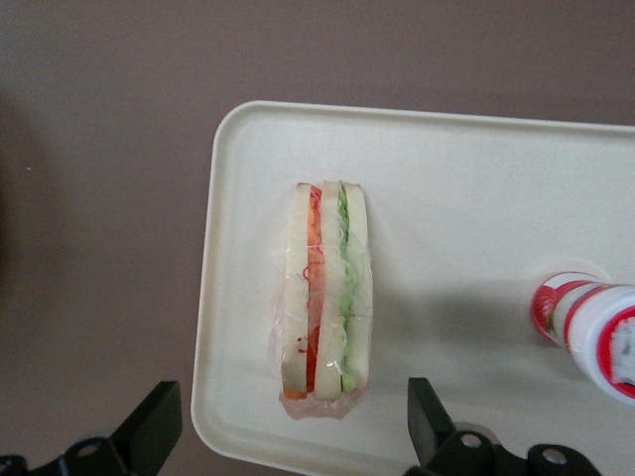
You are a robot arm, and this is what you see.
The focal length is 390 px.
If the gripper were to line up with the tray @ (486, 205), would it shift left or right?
right
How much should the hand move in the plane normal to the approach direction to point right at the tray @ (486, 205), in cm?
right by 12.2, then up by 6.2
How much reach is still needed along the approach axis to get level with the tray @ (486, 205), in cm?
10.1
